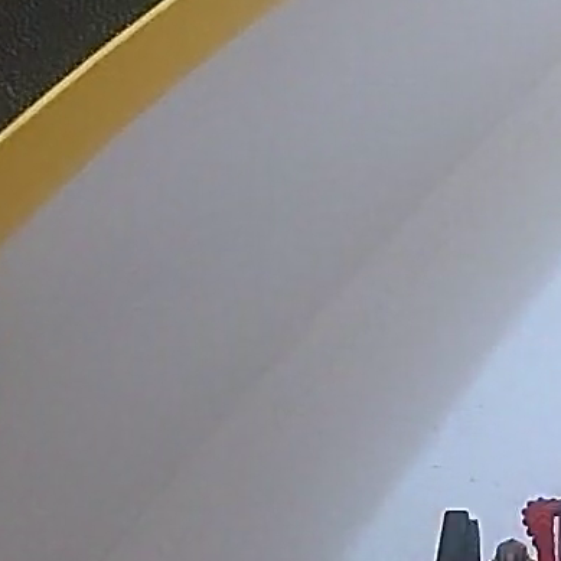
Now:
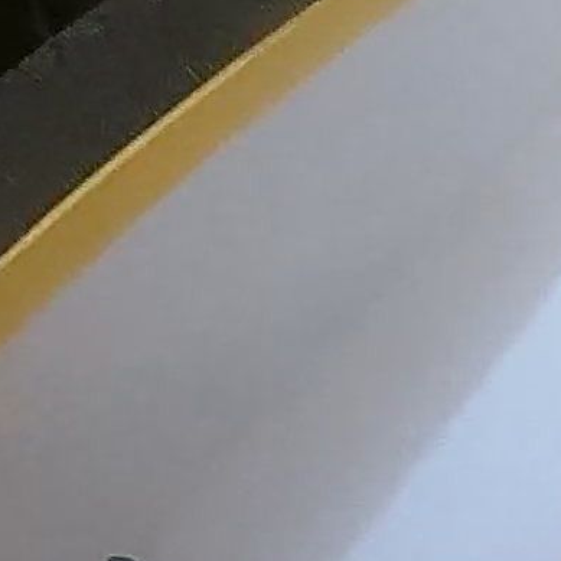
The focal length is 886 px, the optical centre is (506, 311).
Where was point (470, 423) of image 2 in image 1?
[521, 344]
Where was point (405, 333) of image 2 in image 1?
[446, 245]
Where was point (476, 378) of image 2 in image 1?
[526, 295]
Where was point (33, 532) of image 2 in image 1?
[31, 470]
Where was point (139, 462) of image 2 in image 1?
[152, 386]
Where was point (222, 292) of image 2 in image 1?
[253, 187]
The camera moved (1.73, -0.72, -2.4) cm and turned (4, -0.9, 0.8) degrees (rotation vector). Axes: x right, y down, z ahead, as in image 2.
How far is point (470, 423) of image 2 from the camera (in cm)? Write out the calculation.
In image 1: (521, 344)
Lens distortion: small
Without the rotation = (521, 344) rotated by (-4, 0.9, -0.8) degrees = (536, 406)
Disparity in x = 536 - 470 = 66 px
Pixels from centre = 536 - 506 = 30 px
Depth = (focal length * move right - pixels from centre * move ahead) / disparity = (886 * 1.73 - 30 * (-2.4)) / 66 = (1532.78 - (-72)) / 66 = 1604.78 / 66 = 24.3 cm
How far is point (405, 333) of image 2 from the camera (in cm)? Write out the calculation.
In image 1: (446, 245)
Lens distortion: small
Without the rotation = (446, 245) rotated by (-4, 0.9, -0.8) degrees = (460, 308)
Disparity in x = 460 - 405 = 55 px
Pixels from centre = 460 - 506 = -46 px
Depth = (focal length * move right - pixels from centre * move ahead) / disparity = (886 * 1.73 - (-46) * (-2.4)) / 55 = (1532.78 - 110.4) / 55 = 1422.38 / 55 = 25.9 cm
